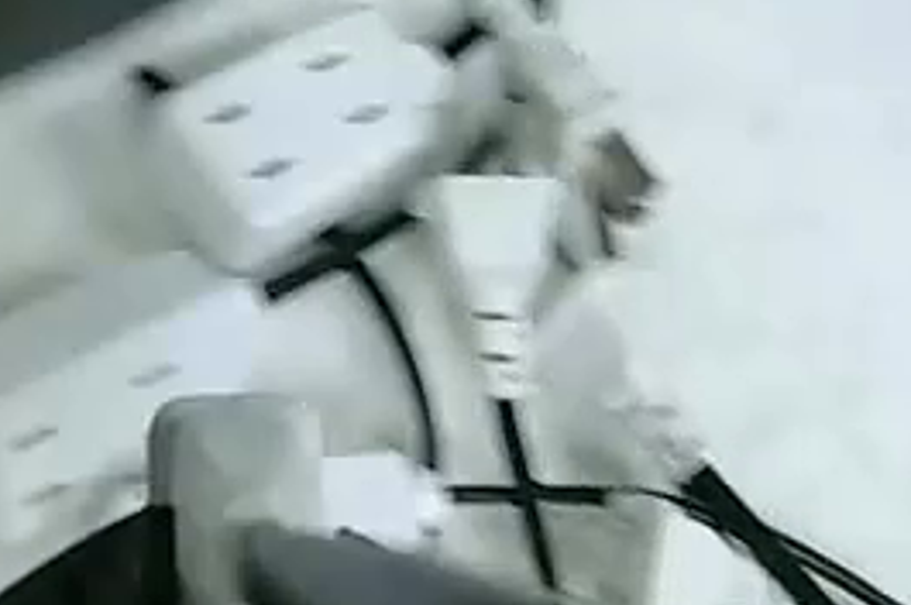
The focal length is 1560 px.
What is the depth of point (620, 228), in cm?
29.7
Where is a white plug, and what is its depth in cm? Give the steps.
Position in the image: (311, 132)
Edges: (263, 49), (346, 215)
Apparent size = √((346 − 263)² + (215 − 49)²) = 186 px
True size ≈ 3.2 cm
Depth = focal length × true size ÷ apparent size = 1560 × 3.2 ÷ 186 = 26.8 cm
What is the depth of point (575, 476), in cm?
28.0
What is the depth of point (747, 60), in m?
0.32
